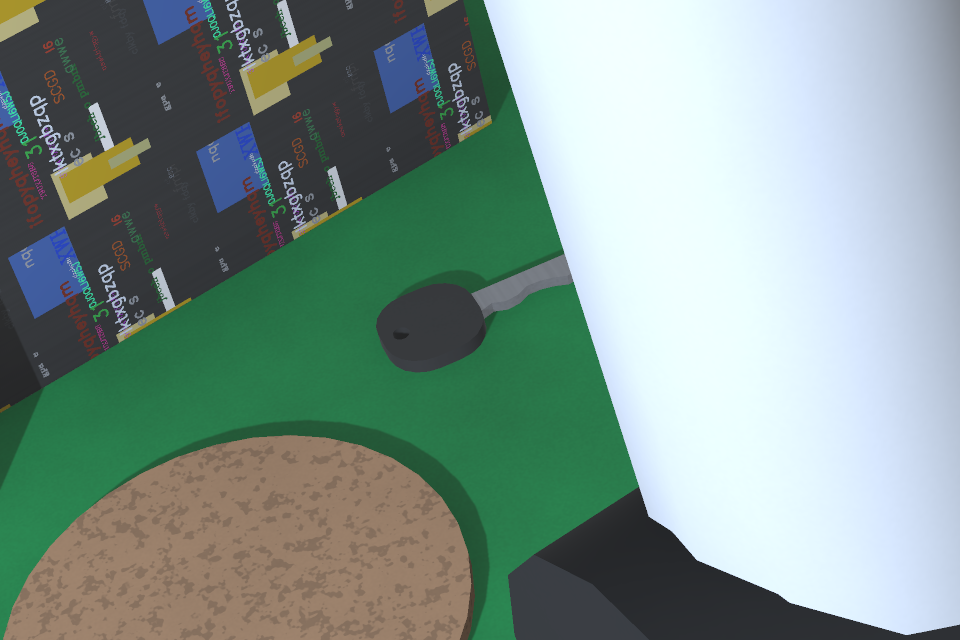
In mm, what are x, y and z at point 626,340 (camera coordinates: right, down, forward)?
(16, 2, 258)

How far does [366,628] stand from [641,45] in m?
0.26

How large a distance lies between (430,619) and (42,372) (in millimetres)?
130

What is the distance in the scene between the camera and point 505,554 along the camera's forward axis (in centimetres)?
48.3

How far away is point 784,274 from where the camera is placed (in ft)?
0.79

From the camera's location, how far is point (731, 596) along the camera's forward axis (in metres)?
0.27

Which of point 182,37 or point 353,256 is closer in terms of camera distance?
point 182,37

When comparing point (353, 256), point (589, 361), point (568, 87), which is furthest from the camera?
point (353, 256)

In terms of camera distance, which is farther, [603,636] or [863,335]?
[603,636]

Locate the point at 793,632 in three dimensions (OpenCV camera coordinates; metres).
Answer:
(0.036, 0.036, 0.267)

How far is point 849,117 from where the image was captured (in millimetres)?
231

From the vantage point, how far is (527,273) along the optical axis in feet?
1.77

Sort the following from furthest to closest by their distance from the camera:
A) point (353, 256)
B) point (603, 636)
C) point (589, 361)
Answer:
point (353, 256), point (589, 361), point (603, 636)

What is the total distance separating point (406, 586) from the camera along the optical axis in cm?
47.7

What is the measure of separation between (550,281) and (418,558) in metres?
0.09

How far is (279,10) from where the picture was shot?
533mm

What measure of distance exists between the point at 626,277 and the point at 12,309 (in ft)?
1.01

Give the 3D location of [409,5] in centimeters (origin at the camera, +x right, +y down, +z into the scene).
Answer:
(-1.7, -7.6, 55.4)

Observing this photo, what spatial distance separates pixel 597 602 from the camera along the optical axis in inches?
10.92

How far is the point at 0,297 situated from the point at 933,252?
1.072ft

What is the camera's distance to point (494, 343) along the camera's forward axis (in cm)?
53.1

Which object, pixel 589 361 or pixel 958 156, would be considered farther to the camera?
pixel 589 361

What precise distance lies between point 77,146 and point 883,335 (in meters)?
0.31
